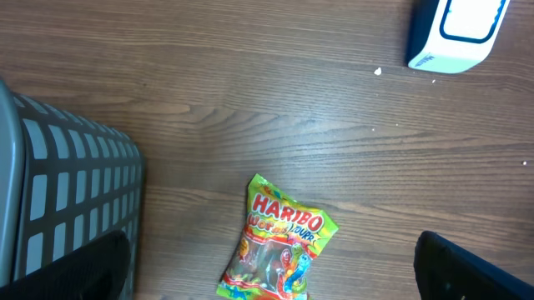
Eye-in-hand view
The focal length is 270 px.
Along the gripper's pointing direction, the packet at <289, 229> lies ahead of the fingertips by 21.8 cm.
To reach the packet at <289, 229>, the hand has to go right.
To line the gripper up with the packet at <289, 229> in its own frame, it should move 2.9 cm to the right and 19.0 cm down.
